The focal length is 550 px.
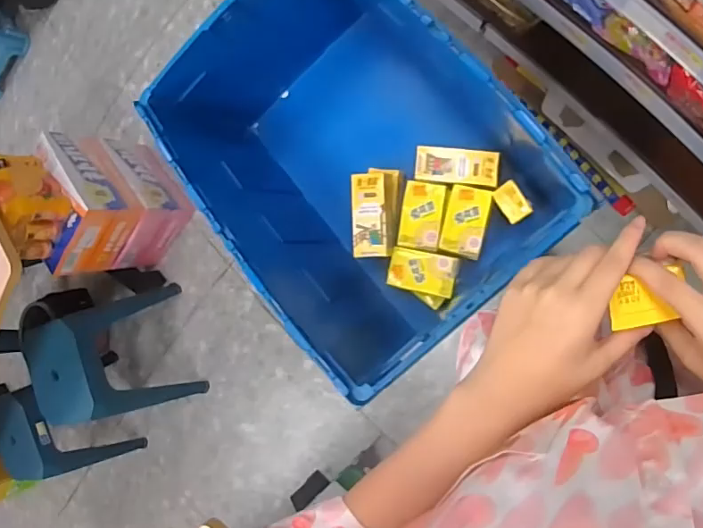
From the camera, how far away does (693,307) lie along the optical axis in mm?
280

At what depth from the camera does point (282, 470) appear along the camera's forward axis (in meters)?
1.739

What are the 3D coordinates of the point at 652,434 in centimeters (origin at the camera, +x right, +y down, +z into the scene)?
(16.1, 9.5, 25.5)

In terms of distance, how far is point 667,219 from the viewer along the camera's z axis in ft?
3.873

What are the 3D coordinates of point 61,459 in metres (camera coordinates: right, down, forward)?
(-1.064, 0.693, 1.682)

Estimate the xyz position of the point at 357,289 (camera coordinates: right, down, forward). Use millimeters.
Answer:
(11, 44, 949)

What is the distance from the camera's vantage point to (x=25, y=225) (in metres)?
1.235

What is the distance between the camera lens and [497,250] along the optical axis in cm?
81.5

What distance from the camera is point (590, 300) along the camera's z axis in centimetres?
30.2

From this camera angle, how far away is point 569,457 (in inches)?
9.59

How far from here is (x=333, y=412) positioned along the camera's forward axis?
1682mm

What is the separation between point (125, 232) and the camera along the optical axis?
154.7 cm
